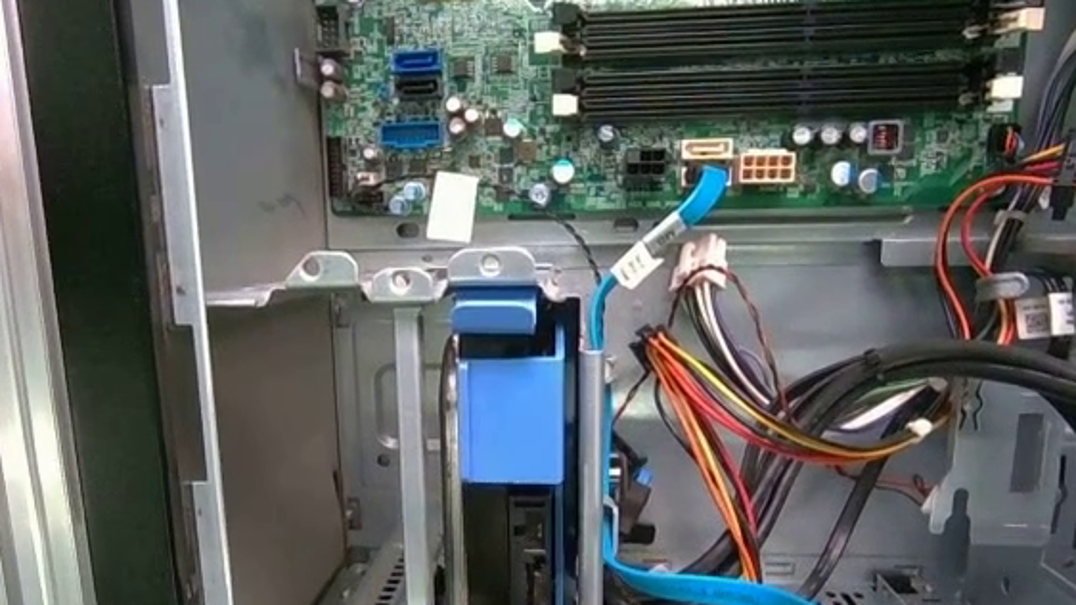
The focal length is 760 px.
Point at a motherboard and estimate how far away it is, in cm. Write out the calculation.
Location: (573, 67)
Opposite edges: (316, 71), (1021, 71)
Span in the image = 1021 - 316 = 705 px
Actual span ~ 23.7 cm
Distance = focal length * actual span / span in the image = 760 * 23.7 / 705 = 25.5 cm
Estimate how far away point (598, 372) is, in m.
0.16
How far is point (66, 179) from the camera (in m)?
0.14
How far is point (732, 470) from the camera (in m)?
0.24
